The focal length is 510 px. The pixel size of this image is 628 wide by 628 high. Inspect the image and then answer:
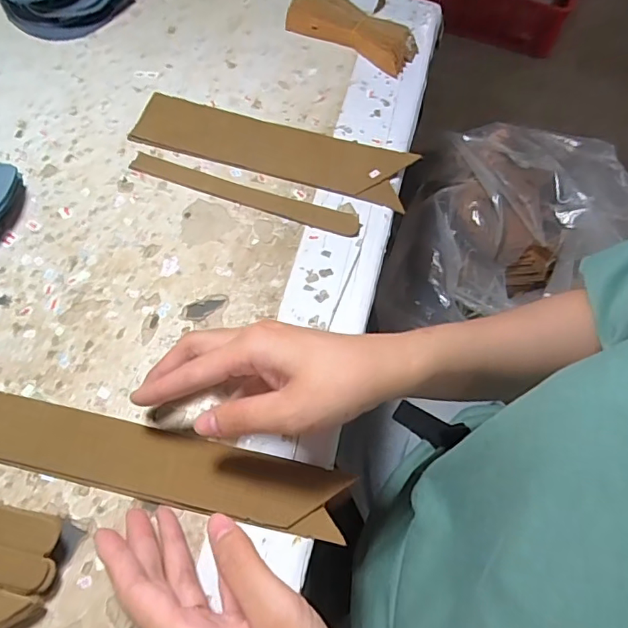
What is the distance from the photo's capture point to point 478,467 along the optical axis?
0.260m

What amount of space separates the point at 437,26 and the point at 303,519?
50.9 cm

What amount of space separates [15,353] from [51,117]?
21.8 centimetres

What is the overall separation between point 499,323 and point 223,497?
0.202 m

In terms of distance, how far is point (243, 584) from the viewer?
0.217 m

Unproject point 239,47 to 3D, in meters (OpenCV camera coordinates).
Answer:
(-0.072, -0.259, 0.479)

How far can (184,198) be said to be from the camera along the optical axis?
399 mm

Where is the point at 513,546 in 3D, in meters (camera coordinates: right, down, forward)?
(0.081, 0.094, 0.215)

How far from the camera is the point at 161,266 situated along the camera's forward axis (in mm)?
374

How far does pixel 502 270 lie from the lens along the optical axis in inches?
27.26

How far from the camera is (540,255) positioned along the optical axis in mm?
685

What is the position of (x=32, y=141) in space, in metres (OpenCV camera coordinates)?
(-0.239, -0.146, 0.418)

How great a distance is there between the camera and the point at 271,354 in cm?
26.1

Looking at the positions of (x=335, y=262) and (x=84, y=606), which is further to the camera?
(x=335, y=262)

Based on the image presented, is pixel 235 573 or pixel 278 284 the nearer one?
pixel 235 573

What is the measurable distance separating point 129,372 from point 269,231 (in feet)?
0.481

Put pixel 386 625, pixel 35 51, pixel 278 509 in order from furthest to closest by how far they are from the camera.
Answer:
pixel 35 51 → pixel 386 625 → pixel 278 509

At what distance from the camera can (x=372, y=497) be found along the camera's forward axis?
19.92 inches

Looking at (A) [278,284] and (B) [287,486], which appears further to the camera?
(A) [278,284]

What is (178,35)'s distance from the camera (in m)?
0.482

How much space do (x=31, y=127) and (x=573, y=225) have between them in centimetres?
61.6

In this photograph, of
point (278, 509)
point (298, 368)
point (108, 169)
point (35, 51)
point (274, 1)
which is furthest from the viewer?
point (274, 1)

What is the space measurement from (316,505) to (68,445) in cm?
15.5
